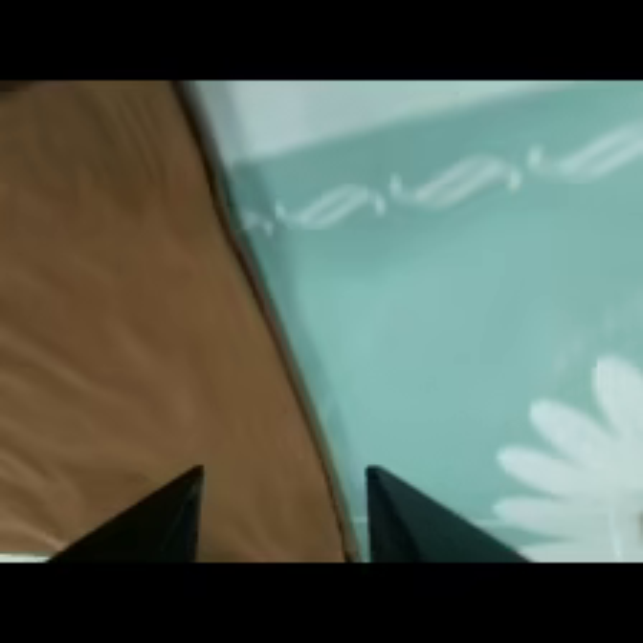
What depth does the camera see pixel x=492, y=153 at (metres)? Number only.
0.169

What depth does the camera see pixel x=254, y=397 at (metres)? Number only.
0.246

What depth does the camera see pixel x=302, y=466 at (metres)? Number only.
0.254

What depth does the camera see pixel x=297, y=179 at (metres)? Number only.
0.195

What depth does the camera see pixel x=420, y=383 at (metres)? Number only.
0.213

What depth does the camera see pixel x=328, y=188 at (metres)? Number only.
0.192

